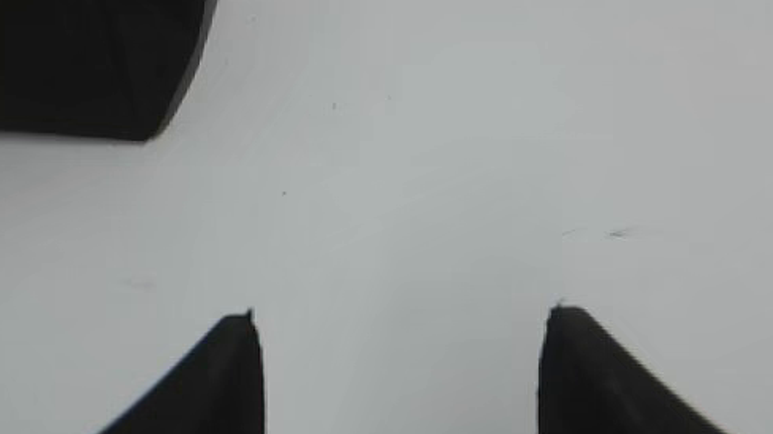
### What lateral and vertical jog brings the TCP onto the line toward the bag near <64, 5>? Roughly is fine. Spell it out.
Left: one hundred forty-seven millimetres, up: thirteen millimetres.

### How much further along its pointing direction must the tool tip go to reach the level of the bag near <64, 5>? Roughly is fine. Spell it out.
Two hundred sixty-one millimetres.

